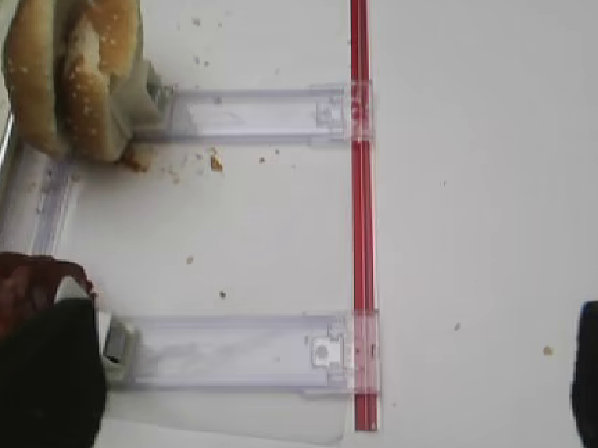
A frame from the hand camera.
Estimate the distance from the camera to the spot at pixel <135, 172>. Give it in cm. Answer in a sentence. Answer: The spot at pixel <135, 172> lies at roughly 37.4 centimeters from the camera.
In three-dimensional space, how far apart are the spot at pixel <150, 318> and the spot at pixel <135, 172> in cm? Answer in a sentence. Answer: The Euclidean distance from the spot at pixel <150, 318> to the spot at pixel <135, 172> measures 8.3 centimeters.
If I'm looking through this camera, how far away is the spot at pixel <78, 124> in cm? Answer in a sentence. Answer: Looking through the camera, the spot at pixel <78, 124> is about 32.1 centimeters away.
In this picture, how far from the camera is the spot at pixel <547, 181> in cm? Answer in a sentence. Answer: The distance from the camera to the spot at pixel <547, 181> is 35.4 centimeters.
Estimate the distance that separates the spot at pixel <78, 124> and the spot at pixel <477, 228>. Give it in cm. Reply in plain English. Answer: Straight-line distance, the spot at pixel <78, 124> to the spot at pixel <477, 228>: 20.3 centimeters.
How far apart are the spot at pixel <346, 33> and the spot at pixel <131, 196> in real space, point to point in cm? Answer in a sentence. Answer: The real-world distance between the spot at pixel <346, 33> and the spot at pixel <131, 196> is approximately 15.8 centimeters.
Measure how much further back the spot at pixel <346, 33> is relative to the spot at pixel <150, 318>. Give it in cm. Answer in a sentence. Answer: The offset in depth of the spot at pixel <346, 33> relative to the spot at pixel <150, 318> is 6.3 centimeters.
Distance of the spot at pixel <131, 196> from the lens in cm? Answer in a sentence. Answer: The spot at pixel <131, 196> has a depth from the camera of 36.8 centimeters.
